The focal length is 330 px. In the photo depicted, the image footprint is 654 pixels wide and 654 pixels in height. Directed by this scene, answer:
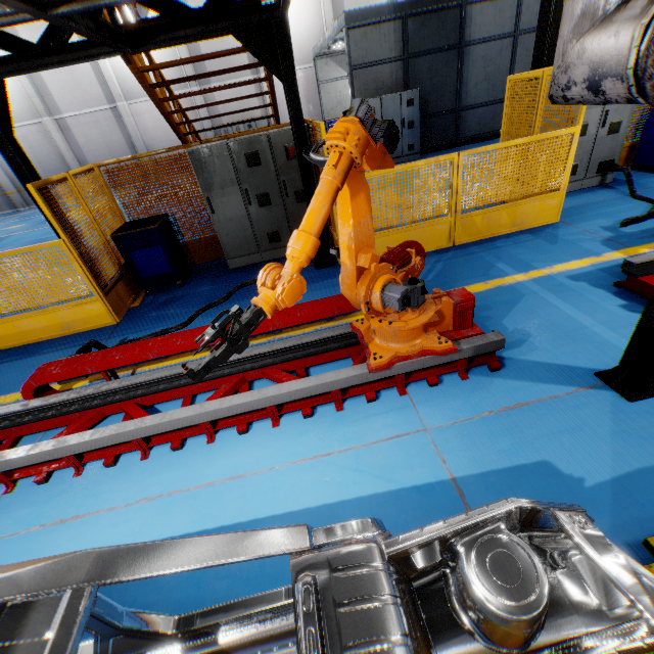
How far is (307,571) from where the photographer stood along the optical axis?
1.04 metres

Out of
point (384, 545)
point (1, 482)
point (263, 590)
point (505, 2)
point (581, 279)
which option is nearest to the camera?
point (384, 545)

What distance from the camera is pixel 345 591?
39.7 inches

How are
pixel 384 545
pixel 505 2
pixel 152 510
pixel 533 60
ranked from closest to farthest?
1. pixel 384 545
2. pixel 152 510
3. pixel 533 60
4. pixel 505 2

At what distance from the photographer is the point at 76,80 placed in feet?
56.6

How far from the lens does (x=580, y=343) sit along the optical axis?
3424 millimetres

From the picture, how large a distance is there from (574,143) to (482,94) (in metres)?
9.30

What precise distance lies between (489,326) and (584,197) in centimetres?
498

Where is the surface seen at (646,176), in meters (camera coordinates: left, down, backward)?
(-6.83, -3.22, -6.99)

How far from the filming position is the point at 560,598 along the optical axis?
1.29 metres

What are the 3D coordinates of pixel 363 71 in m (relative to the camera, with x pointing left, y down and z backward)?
(-1.25, -8.81, -11.25)

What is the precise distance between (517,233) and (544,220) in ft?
1.94

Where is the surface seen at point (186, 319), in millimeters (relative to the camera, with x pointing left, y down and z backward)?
(2278, -124, -5301)

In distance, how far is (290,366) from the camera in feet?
12.2

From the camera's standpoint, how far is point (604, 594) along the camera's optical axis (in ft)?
4.27

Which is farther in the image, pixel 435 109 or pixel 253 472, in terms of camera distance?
pixel 435 109

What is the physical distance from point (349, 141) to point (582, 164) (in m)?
7.31

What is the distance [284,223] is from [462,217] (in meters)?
3.24

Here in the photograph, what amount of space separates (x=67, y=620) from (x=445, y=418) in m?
2.81

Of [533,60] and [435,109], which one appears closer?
[533,60]

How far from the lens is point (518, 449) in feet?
8.60

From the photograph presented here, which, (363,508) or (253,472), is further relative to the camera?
(253,472)

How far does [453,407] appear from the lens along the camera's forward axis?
3.05 meters
